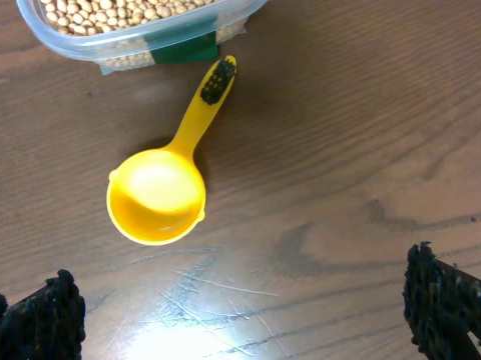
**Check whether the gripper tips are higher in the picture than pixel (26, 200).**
no

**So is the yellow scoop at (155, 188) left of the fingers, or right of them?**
left

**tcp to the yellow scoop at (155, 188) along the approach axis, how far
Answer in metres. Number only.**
0.131

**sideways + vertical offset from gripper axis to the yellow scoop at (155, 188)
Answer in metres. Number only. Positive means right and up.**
(-0.053, -0.029)

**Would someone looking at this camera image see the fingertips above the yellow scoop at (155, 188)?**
no

